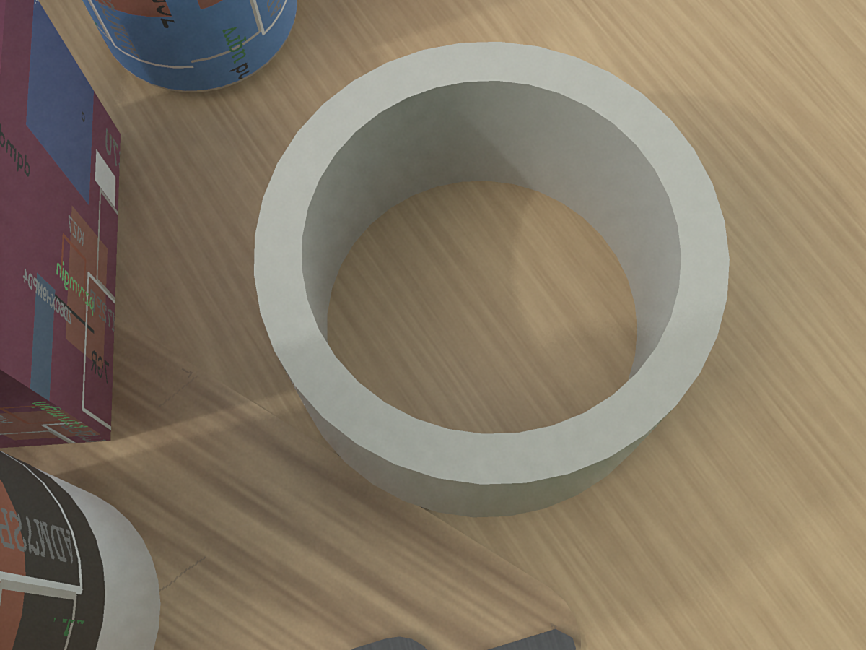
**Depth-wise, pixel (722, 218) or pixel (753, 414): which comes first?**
pixel (722, 218)

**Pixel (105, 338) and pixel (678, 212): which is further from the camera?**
pixel (105, 338)

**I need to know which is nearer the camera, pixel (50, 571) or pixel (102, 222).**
pixel (50, 571)

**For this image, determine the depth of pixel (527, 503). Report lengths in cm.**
about 21.9 centimetres

